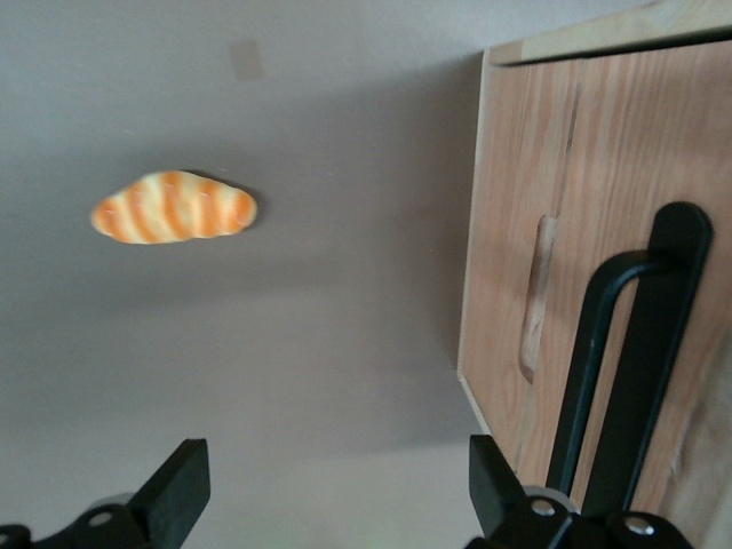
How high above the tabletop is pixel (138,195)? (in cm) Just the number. 3.1
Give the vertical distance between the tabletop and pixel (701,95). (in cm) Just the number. 25.1
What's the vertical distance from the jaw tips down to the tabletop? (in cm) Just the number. 29.1
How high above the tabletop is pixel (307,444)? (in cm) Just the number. 0.0
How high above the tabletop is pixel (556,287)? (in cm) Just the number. 18.0
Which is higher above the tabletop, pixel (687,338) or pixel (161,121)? pixel (687,338)
